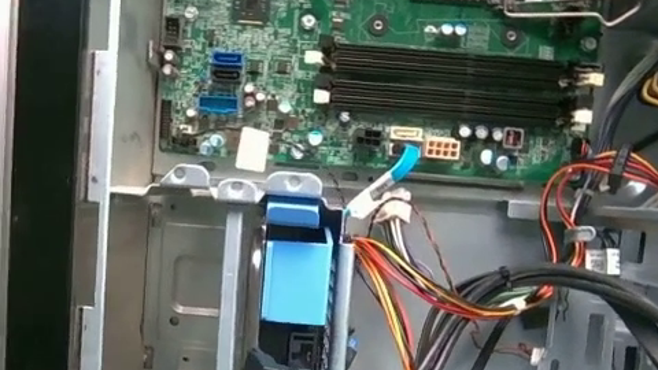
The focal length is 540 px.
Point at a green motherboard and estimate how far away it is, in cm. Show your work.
Pixel: (336, 26)
Edge pixels: (162, 39), (596, 39)
Span in pixels = 596 - 162 = 434 px
Real span ~ 24.4 cm
Depth = focal length * real span / span in pixels = 540 * 24.4 / 434 = 30.4 cm
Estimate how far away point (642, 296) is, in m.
0.227
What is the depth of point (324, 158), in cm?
31.2
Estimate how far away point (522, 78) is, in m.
0.302
